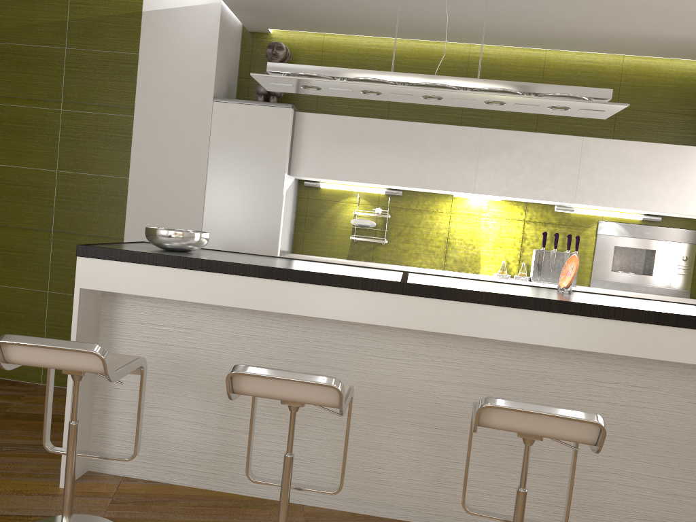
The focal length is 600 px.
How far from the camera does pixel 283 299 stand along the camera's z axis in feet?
8.61

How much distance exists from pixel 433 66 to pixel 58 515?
351cm

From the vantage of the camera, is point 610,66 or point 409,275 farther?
point 610,66

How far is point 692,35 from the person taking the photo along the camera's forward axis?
356 centimetres

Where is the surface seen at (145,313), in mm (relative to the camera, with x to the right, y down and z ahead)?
(-979, 255, 2918)

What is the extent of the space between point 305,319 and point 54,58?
274 centimetres

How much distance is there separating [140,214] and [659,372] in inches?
127

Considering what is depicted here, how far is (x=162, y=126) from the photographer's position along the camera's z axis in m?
4.04

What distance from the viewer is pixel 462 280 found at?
3.06 meters

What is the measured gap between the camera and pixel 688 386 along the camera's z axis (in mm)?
2651

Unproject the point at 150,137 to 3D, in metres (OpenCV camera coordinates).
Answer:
(-1.33, -0.83, 4.05)

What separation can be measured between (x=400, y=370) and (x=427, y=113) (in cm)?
219

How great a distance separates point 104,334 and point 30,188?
179 cm

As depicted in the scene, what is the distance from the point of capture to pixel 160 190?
406 cm

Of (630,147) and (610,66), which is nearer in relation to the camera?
(630,147)

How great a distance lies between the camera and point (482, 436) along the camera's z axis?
2.76m

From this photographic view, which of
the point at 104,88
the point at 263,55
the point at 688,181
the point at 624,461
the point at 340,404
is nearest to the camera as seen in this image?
the point at 340,404

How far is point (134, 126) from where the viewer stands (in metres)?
4.06

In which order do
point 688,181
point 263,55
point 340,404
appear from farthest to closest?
point 263,55, point 688,181, point 340,404

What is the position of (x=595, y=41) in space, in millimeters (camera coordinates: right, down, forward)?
(1574, -1397, 3840)

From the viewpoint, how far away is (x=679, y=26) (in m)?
3.43

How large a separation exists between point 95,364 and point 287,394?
27.3 inches

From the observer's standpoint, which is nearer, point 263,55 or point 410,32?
point 410,32
